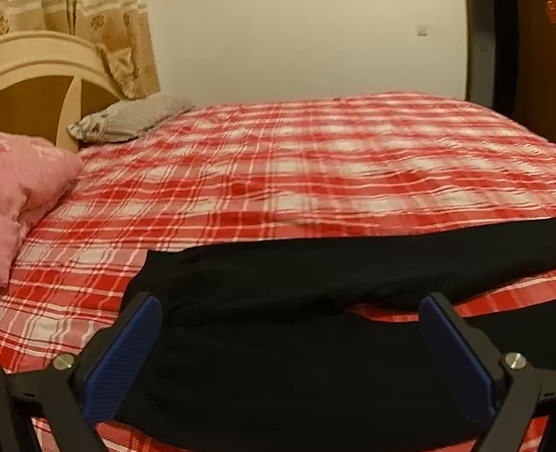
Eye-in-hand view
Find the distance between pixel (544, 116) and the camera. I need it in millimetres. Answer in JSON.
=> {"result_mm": 1887}
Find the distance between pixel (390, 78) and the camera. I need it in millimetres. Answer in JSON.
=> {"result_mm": 2123}
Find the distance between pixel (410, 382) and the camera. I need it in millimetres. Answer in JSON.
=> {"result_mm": 246}
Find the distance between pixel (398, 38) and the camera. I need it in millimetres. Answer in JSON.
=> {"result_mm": 1947}
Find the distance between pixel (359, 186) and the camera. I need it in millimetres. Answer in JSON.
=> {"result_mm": 603}
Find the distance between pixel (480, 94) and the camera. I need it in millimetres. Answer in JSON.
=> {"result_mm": 3359}
